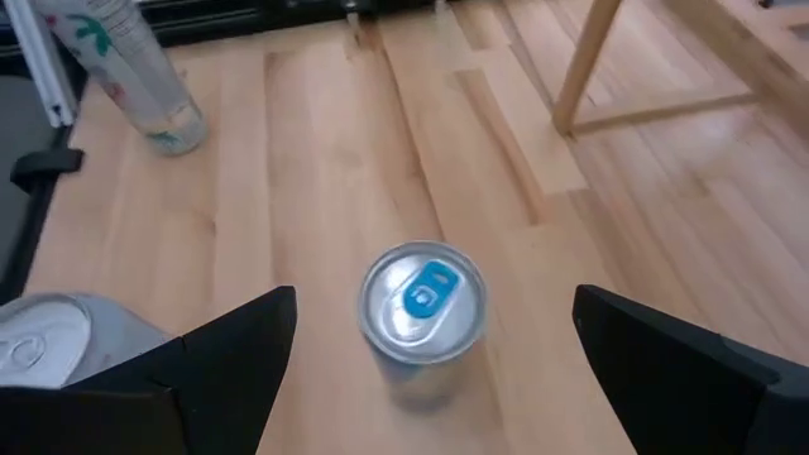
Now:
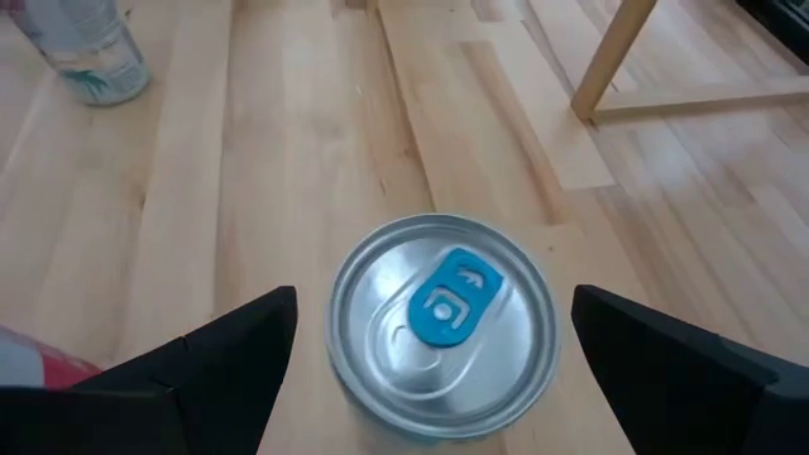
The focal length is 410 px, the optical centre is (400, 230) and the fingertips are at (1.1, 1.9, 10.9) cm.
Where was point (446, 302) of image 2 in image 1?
[425, 293]
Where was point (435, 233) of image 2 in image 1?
[420, 252]
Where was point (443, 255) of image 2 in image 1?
[424, 266]
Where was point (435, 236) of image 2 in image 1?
[420, 254]
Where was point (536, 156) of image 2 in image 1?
[521, 167]
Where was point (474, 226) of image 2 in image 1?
[443, 248]
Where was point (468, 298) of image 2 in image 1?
[437, 291]
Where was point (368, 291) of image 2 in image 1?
[381, 287]
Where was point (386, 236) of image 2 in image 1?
[391, 255]
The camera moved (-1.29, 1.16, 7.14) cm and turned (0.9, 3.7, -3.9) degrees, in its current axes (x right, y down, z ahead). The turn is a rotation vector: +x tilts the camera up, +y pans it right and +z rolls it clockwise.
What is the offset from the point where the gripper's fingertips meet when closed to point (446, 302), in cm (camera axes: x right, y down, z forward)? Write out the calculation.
Same point in image 1: (425, 293)
Lens distortion: small
Corrected for the turn = (425, 293) rotated by (-0.9, -3.7, 3.9) degrees = (394, 300)
Parallax in x = 394 − 446 = -52 px
Pixels from centre = 394 − 400 = -6 px
Depth = (focal length × move right − pixels from centre × move ahead) ÷ parallax = (410 × (-1.29) − (-6) × 7.14) ÷ (-52) = (-528.9 − (-42.84)) ÷ (-52) = -486.06 ÷ (-52) = 9.3 cm
Right of the camera = (x − centre x) × depth ÷ focal length = (446 − 400) × 9.3 ÷ 410 = 1.0 cm
Down from the camera = (y − centre y) × depth ÷ focal length = (302 − 230) × 9.3 ÷ 410 = 1.6 cm
From the fingertips = (right, down, depth) − fingertips = (1.0, 1.6, 9.3) − (1.1, 1.9, 10.9) = (-0.1, -0.3, -1.6) cm
Between the fingers? yes
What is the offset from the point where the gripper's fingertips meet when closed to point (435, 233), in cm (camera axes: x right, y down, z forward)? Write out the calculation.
Same point in image 1: (420, 252)
Lens distortion: small
Corrected for the turn = (420, 252) rotated by (-0.9, -3.7, 3.9) degrees = (392, 259)
Parallax in x = 392 − 435 = -43 px
Pixels from centre = 392 − 400 = -8 px
Depth = (focal length × move right − pixels from centre × move ahead) ÷ parallax = (410 × (-1.29) − (-8) × 7.14) ÷ (-43) = (-528.9 − (-57.12)) ÷ (-43) = -471.78 ÷ (-43) = 11.0 cm
Right of the camera = (x − centre x) × depth ÷ focal length = (435 − 400) × 11.0 ÷ 410 = 0.9 cm
Down from the camera = (y − centre y) × depth ÷ focal length = (233 − 230) × 11.0 ÷ 410 = 0.1 cm
From the fingertips = (right, down, depth) − fingertips = (0.9, 0.1, 11.0) − (1.1, 1.9, 10.9) = (-0.2, -1.8, 0.1) cm
Between the fingers? maybe
